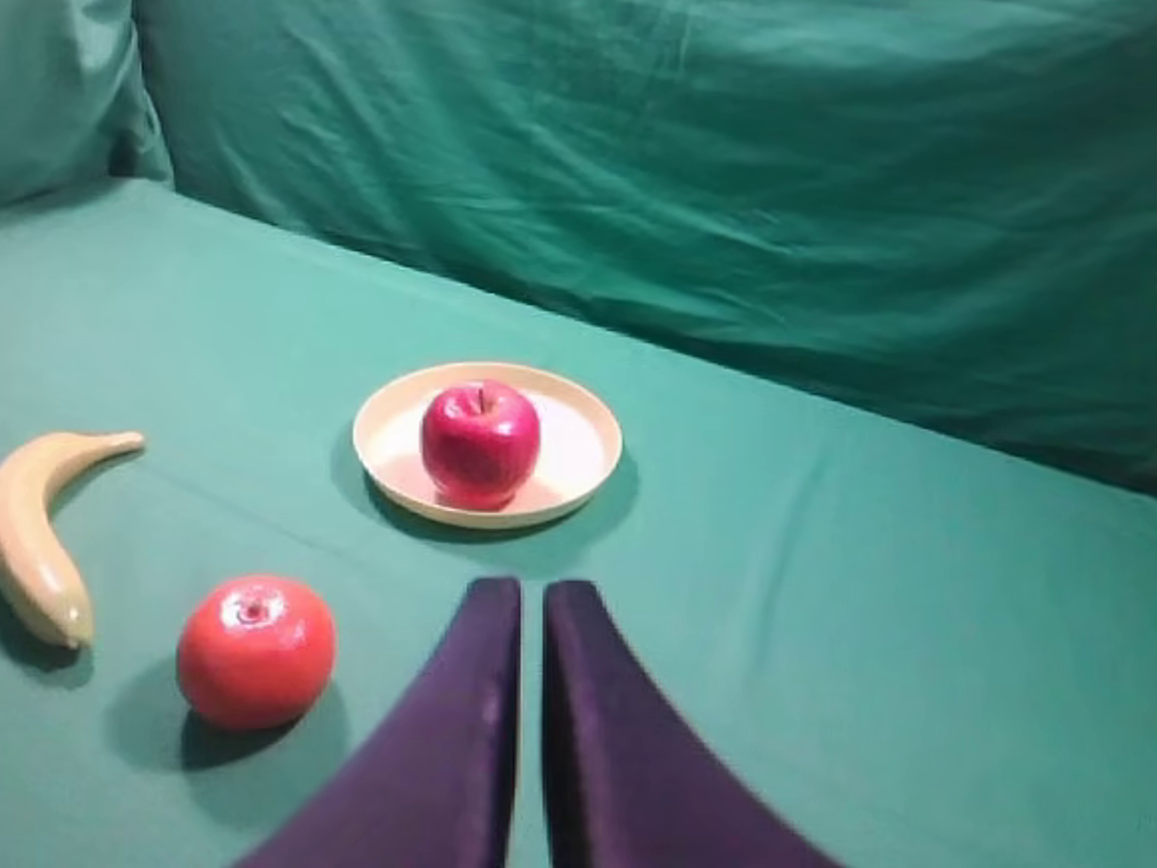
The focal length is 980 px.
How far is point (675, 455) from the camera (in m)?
0.714
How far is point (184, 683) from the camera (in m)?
0.475
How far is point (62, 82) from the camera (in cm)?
100.7
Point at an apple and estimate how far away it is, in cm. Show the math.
Location: (481, 437)
Opposite edges: (479, 384), (479, 509)
Apparent size = 509 - 384 = 125 px
Physical size ~ 8.0 cm
Depth = focal length * physical size / apparent size = 980 * 8.0 / 125 = 62.7 cm
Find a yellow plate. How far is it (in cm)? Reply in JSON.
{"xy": [575, 465], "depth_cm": 68.6}
